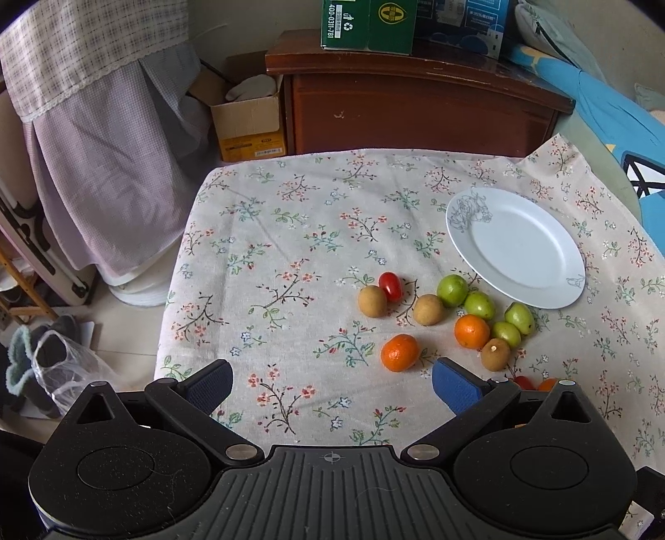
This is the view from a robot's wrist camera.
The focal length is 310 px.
the orange at 400,353 real width - 3.2 cm
the red cherry tomato at 389,282 vs the floral cloth nearer - the red cherry tomato
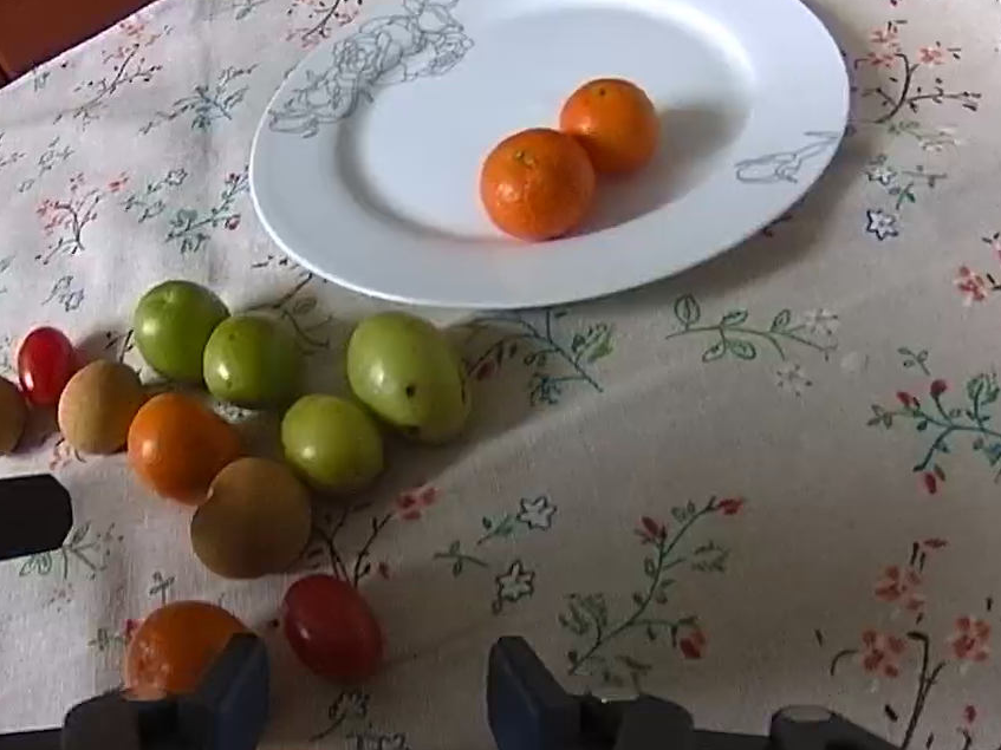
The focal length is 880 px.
the small round orange citrus fruit at 538,175 real width - 3.2 cm
the round white ceramic plate vs the small round orange citrus fruit at 538,175 nearer - the small round orange citrus fruit
